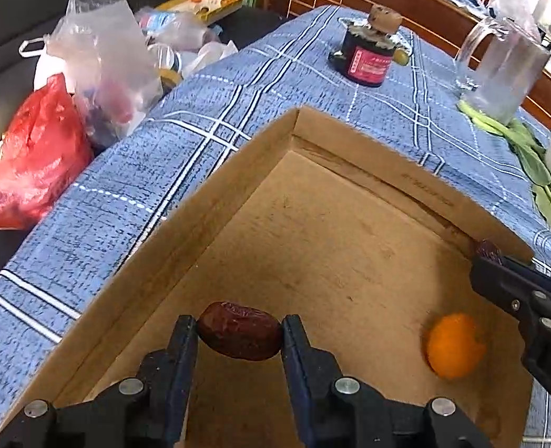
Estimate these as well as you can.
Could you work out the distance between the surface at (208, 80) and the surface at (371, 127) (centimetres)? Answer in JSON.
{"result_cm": 14.7}
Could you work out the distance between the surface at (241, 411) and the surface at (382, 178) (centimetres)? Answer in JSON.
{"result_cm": 16.3}
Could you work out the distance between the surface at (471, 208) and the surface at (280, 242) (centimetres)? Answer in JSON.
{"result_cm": 13.1}
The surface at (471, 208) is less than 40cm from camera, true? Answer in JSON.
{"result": true}
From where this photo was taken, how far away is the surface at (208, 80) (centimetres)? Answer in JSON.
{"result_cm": 25.3}
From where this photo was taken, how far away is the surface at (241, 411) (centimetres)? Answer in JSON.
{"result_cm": 12.3}
